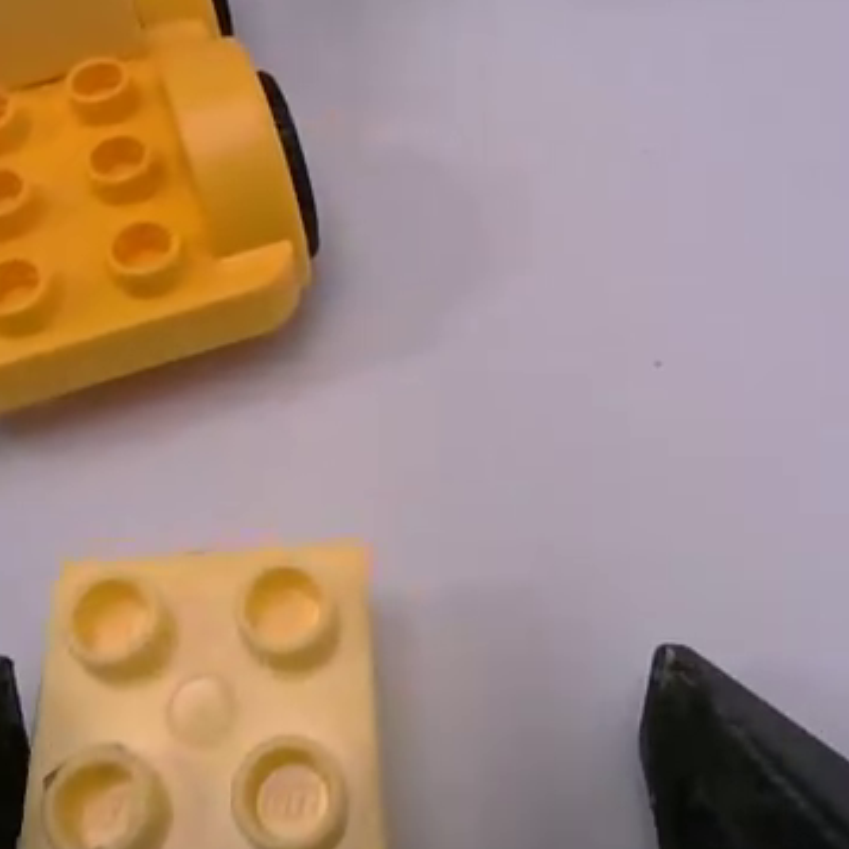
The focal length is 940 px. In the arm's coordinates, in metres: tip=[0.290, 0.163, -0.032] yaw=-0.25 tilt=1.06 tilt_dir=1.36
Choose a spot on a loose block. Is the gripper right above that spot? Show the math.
Loose block: pixel (200, 709)
Spot straight below the gripper: (335, 704)
Offset right in the picture ≈ -0.010 m
Offset up in the picture ≈ -0.004 m
Picture right, in the arm's axes = (cos(yaw), sin(yaw)) = (cos(-0.25), sin(-0.25)) = (0.969, -0.247)
Picture up, in the arm's axes = (-sin(yaw), cos(yaw)) = (0.247, 0.969)
Move = offset right × picture right + offset up × picture up = -0.010 × (0.969, -0.247) + (-0.004) × (0.247, 0.969) = (-0.011, -0.001) m
New position = tip + move = (0.290, 0.163) + (-0.011, -0.001) = (0.279, 0.162) m
Length of the move = √((-0.011)² + (-0.001)²) = 0.011 m
Lined up (within 0.02 m)? 0.011 < 0.02, so yes
